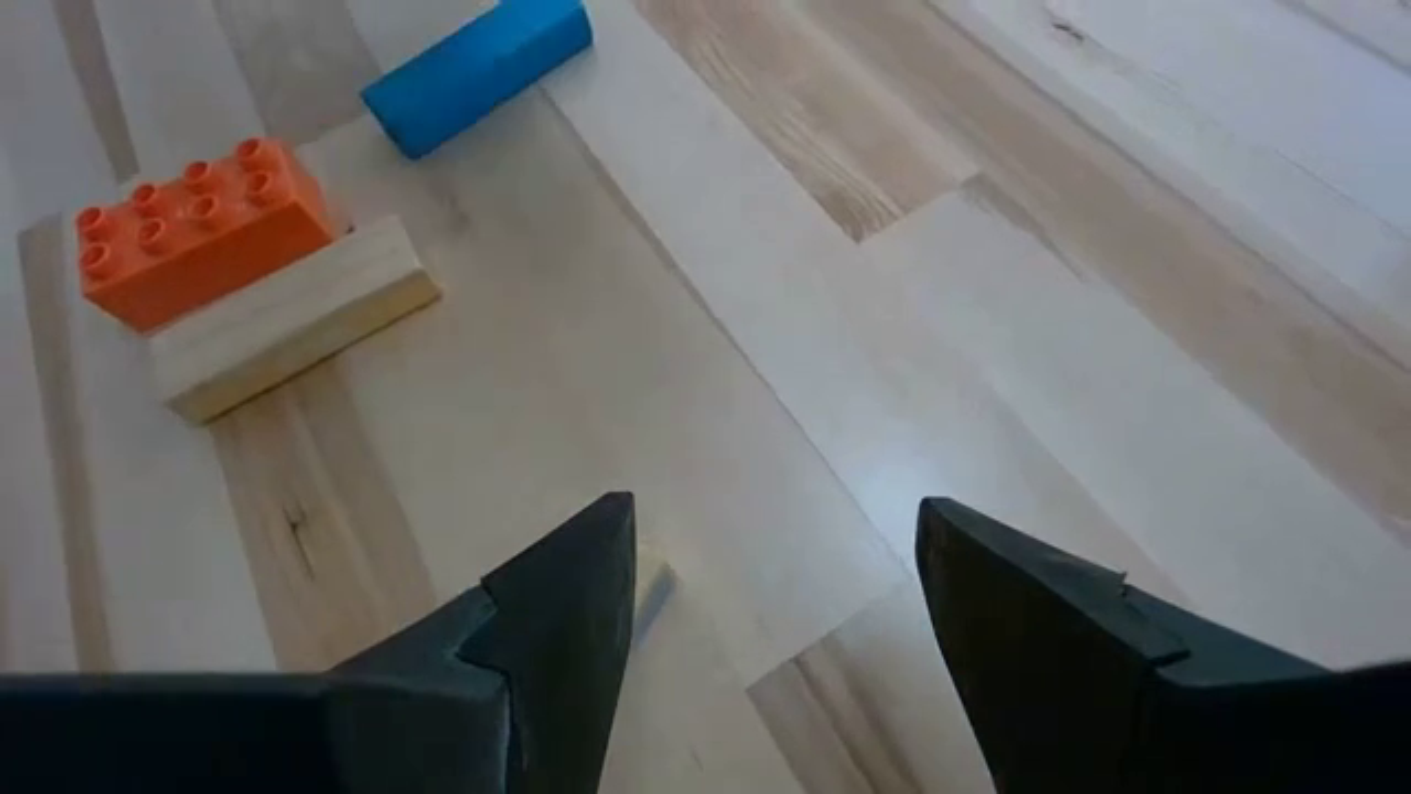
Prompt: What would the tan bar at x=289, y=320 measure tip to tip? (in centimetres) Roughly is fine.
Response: Approximately 8 centimetres.

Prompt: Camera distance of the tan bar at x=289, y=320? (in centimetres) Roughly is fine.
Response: Approximately 19 centimetres.

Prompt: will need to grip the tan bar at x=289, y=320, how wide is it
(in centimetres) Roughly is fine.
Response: Approximately 3 centimetres.

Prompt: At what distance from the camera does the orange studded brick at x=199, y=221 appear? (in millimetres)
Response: Approximately 200 millimetres.

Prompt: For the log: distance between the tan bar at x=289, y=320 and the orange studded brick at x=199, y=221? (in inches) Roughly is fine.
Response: Approximately 2 inches.

